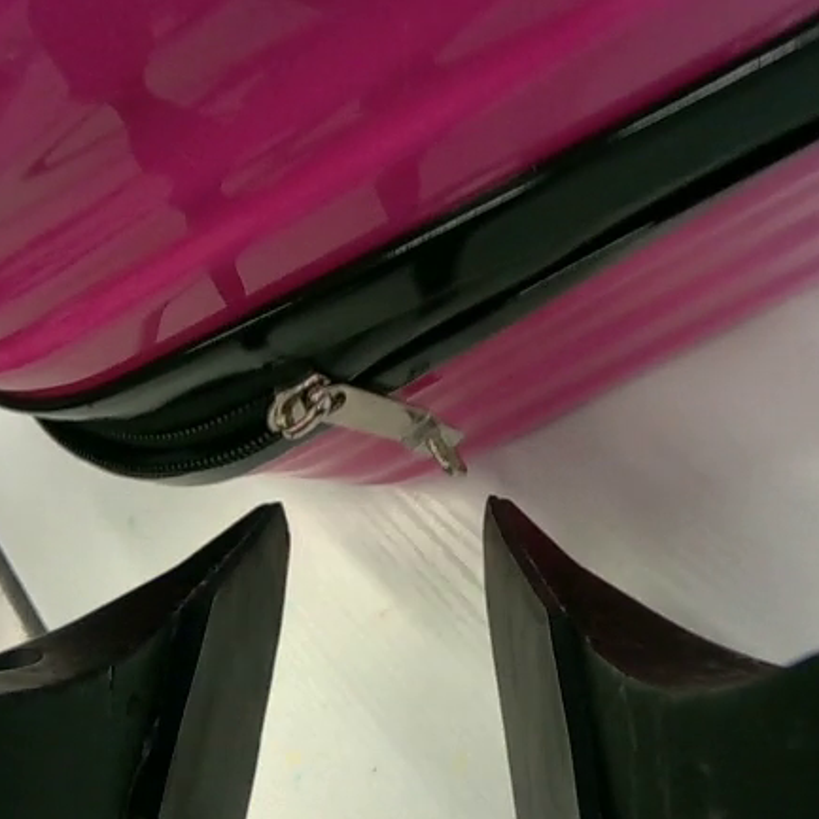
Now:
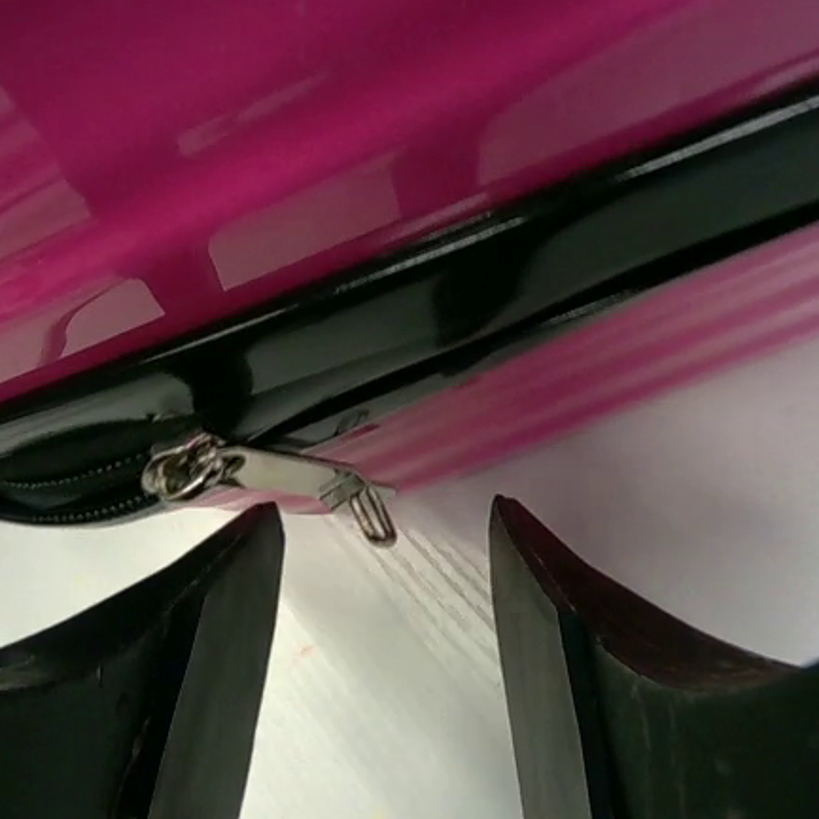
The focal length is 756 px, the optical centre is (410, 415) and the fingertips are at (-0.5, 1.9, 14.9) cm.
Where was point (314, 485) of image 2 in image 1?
[397, 428]
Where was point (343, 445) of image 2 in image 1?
[418, 393]
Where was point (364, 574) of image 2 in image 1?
[429, 534]
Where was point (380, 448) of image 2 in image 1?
[444, 398]
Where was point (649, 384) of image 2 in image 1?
[677, 339]
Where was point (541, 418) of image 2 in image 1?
[585, 373]
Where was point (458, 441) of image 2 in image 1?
[512, 395]
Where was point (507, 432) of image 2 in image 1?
[553, 385]
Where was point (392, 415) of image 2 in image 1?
[446, 365]
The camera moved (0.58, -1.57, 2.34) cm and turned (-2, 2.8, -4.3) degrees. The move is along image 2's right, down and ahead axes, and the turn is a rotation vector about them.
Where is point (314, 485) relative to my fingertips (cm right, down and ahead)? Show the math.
Match in image 1: (397, 428)
Lens distortion: small
With the camera's turn undone = (397, 428) rotated by (2, -2.8, 4.3) degrees = (360, 399)
Parallax in y = 399 − 485 = -86 px
Pixels from centre = 399 − 415 = -16 px
Depth = (focal length × move down − pixels from centre × move ahead) ÷ parallax = (756 × (-1.57) − (-16) × 2.34) ÷ (-86) = (-1186.92 − (-37.44)) ÷ (-86) = -1149.48 ÷ (-86) = 13.4 cm
Right of the camera = (x − centre x) × depth ÷ focal length = (314 − 410) × 13.4 ÷ 756 = -1.7 cm
Down from the camera = (y − centre y) × depth ÷ focal length = (485 − 415) × 13.4 ÷ 756 = 1.2 cm
From the fingertips = (right, down, depth) − fingertips = (-1.7, 1.2, 13.4) − (-0.5, 1.9, 14.9) = (-1.2, -0.7, -1.5) cm
Between the fingers? maybe
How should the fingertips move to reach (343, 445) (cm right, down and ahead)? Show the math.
Match in image 1: (418, 393)
Lens distortion: small
With the camera's turn undone = (418, 393) rotated by (2, -2.8, 4.3) degrees = (384, 366)
Parallax in y = 366 − 445 = -79 px
Pixels from centre = 366 − 415 = -49 px
Depth = (focal length × move down − pixels from centre × move ahead) ÷ parallax = (756 × (-1.57) − (-49) × 2.34) ÷ (-79) = (-1186.92 − (-114.66)) ÷ (-79) = -1072.26 ÷ (-79) = 13.6 cm
Right of the camera = (x − centre x) × depth ÷ focal length = (343 − 410) × 13.6 ÷ 756 = -1.2 cm
Down from the camera = (y − centre y) × depth ÷ focal length = (445 − 415) × 13.6 ÷ 756 = 0.5 cm
From the fingertips = (right, down, depth) − fingertips = (-1.2, 0.5, 13.6) − (-0.5, 1.9, 14.9) = (-0.7, -1.4, -1.3) cm
Between the fingers? no
